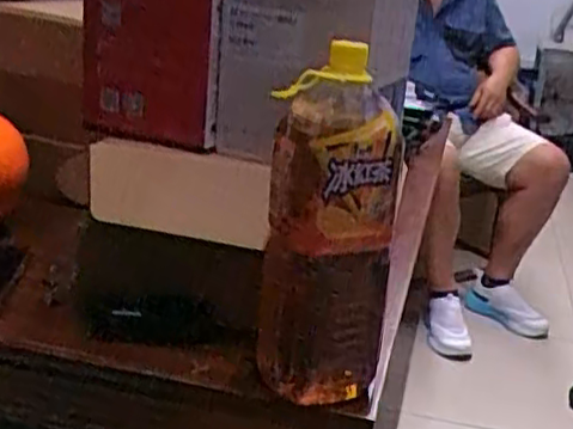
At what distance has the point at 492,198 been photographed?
2478 mm

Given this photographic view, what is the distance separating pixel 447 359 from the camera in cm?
233.9

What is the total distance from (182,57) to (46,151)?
0.319 m

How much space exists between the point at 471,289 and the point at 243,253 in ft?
6.716

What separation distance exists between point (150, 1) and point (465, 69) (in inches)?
67.57

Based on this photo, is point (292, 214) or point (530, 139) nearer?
point (292, 214)

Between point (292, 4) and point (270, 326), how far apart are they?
11.82 inches

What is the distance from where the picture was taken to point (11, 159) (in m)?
0.983

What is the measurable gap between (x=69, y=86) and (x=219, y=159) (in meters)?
0.256

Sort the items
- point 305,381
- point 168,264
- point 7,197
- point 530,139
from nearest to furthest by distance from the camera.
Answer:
1. point 305,381
2. point 168,264
3. point 7,197
4. point 530,139

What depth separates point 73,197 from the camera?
1.005m

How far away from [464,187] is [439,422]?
90.6 cm

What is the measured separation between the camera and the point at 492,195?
246.8cm

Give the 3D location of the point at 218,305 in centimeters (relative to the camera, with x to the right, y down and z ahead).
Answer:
(-6.8, 9.0, 77.3)

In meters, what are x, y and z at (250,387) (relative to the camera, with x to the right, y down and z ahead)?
(-0.033, 0.159, 0.710)

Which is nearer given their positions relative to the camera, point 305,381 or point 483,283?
point 305,381

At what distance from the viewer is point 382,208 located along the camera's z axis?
0.634m

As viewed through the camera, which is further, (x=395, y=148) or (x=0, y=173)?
(x=0, y=173)

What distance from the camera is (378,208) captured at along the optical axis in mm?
633

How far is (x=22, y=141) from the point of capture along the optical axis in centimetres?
99.5

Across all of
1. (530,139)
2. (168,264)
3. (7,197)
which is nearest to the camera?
(168,264)

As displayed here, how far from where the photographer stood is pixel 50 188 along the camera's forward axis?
1021 mm

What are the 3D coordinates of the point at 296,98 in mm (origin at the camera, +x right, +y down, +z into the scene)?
(9, -102, 681)
